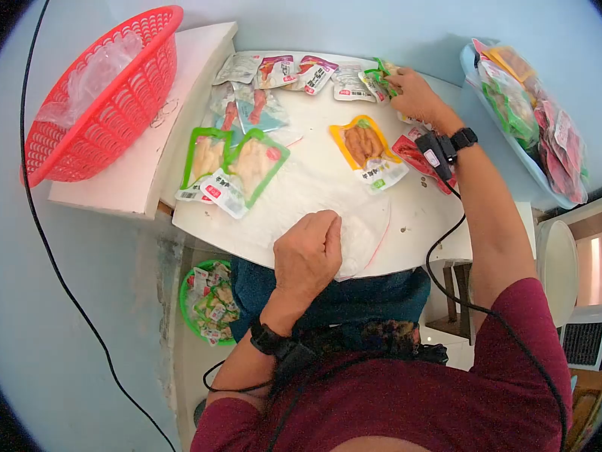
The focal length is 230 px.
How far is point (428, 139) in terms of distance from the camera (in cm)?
26.5

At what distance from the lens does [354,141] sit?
35.4 cm

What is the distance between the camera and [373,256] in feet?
1.054

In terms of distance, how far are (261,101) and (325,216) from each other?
240 mm

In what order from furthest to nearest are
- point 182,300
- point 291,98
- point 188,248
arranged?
1. point 188,248
2. point 182,300
3. point 291,98

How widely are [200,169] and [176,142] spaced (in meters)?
0.071

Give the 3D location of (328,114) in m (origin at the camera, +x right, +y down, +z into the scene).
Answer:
(0.048, -0.198, 0.376)

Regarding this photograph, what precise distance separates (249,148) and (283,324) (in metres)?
0.262

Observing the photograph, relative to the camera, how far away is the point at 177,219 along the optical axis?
0.328m

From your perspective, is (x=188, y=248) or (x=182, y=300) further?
(x=188, y=248)

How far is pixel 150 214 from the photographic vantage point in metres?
0.243

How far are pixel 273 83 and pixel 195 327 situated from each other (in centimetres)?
83.5

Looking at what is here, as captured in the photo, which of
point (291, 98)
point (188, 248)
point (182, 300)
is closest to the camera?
point (291, 98)

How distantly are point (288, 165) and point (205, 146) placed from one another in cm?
14.4

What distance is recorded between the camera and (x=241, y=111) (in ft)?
1.171

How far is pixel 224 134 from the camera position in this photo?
1.150 ft

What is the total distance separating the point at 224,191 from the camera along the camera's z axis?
13.00 inches

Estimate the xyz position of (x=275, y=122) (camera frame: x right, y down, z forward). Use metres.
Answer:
(-0.045, -0.175, 0.365)

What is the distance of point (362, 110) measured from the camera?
37.7 cm

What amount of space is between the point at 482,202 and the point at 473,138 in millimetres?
91

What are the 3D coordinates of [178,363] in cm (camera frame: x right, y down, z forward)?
(-53.4, 59.1, 76.3)

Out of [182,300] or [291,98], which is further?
[182,300]
